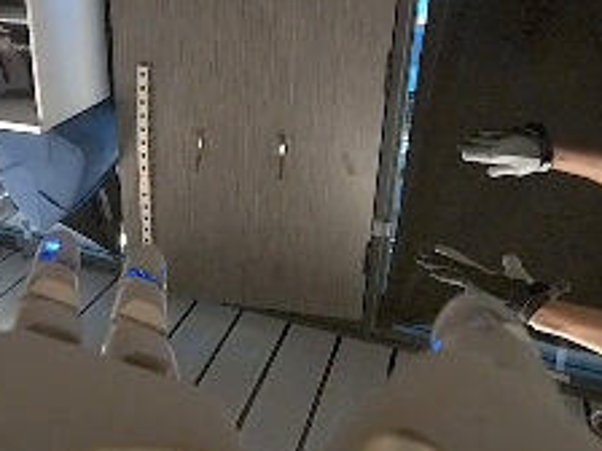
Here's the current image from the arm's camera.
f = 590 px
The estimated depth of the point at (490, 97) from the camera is 173.6 cm.
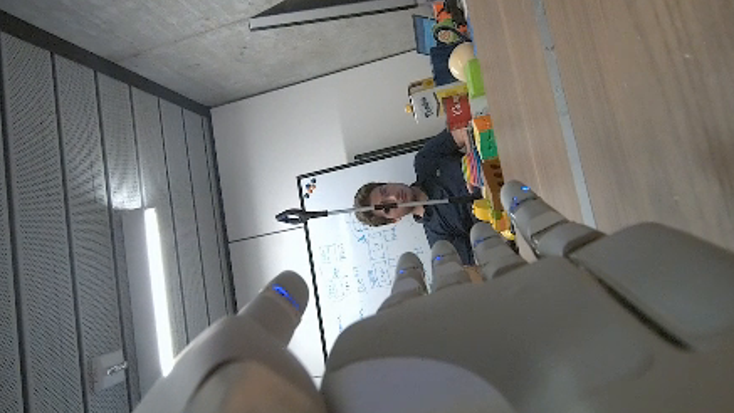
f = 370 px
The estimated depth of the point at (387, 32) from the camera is 201.5 cm.
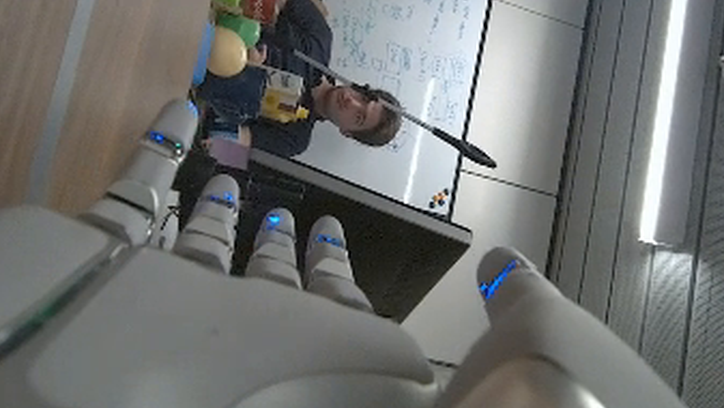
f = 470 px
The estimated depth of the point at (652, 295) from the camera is 173.4 cm.
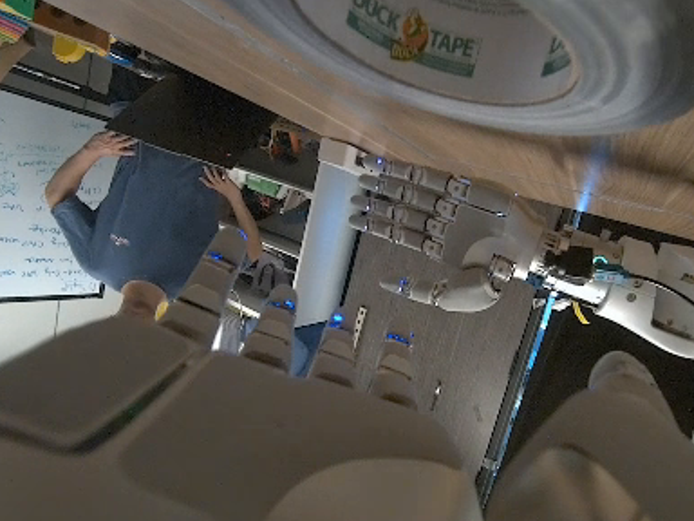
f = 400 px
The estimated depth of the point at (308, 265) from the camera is 177.3 cm.
